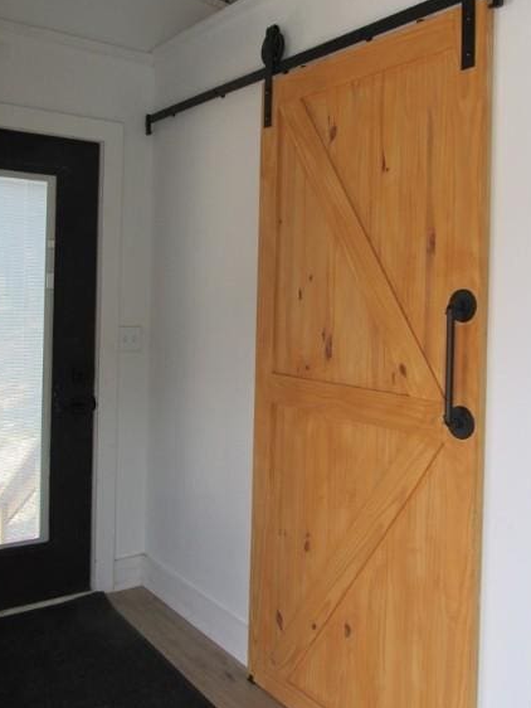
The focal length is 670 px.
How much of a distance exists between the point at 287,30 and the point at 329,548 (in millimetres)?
1780

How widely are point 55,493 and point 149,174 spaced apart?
1.56m

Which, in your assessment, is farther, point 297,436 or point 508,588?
point 297,436

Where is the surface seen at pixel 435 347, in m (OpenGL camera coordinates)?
(0.47, 0.02, -1.84)

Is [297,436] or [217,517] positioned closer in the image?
[297,436]

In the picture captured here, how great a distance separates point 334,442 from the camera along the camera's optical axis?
2.18 meters

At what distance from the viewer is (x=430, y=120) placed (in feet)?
5.97

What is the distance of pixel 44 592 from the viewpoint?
3.10m

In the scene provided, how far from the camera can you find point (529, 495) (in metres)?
1.66

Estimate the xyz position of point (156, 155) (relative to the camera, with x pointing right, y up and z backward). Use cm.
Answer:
(-53, 96, -321)

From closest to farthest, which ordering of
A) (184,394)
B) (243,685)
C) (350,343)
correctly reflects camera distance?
(350,343) → (243,685) → (184,394)

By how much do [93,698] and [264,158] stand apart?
1986mm

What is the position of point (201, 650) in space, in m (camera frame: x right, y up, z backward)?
(-0.25, -1.17, -2.75)

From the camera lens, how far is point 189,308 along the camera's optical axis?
2.96 m

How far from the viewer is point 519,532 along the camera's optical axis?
66.6 inches

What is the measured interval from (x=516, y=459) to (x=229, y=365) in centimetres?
128

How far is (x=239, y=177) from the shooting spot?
262 cm

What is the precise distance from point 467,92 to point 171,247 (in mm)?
1691

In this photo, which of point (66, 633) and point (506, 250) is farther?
point (66, 633)

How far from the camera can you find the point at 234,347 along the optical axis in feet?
8.73

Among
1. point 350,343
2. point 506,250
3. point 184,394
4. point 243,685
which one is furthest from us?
point 184,394

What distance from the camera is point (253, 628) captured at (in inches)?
100

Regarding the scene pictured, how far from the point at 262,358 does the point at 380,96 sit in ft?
3.26
